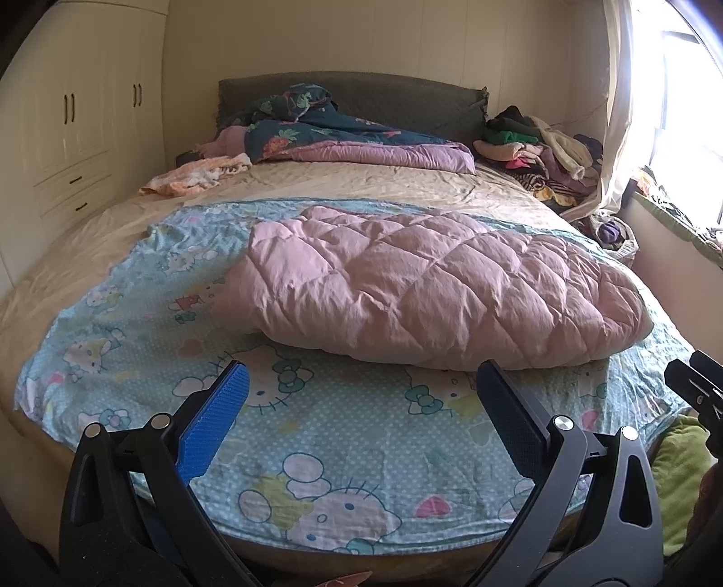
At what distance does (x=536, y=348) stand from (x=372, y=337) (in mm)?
170

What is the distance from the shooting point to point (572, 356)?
0.796 feet

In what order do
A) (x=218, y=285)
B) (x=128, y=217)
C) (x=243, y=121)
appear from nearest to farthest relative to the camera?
(x=218, y=285)
(x=128, y=217)
(x=243, y=121)

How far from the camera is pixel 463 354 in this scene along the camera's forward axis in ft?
0.80

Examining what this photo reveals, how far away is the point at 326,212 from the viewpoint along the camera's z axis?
17.23 inches

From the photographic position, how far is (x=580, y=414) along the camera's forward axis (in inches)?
9.00

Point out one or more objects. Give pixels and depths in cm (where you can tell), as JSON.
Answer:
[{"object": "orange-white cloth", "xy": [194, 176], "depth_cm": 90.0}, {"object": "light-blue cartoon-cat sheet", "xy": [316, 429], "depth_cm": 22.6}, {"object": "green cushion", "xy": [678, 474]}, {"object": "pink quilted padded garment", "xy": [429, 289], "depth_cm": 24.7}]

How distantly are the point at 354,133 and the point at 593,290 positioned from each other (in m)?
1.40

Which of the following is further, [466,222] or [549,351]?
[466,222]

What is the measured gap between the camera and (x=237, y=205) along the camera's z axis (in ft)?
2.29

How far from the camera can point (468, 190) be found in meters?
1.01

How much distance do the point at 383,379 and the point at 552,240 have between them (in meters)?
0.40

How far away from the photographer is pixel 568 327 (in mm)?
236

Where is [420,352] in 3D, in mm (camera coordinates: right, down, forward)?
(53, 58, 240)

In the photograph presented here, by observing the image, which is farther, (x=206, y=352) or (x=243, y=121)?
(x=243, y=121)

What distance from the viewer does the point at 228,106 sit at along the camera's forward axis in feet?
5.48

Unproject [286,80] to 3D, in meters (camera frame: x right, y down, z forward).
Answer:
(-0.568, -1.589, 1.643)

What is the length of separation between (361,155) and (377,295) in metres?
1.20
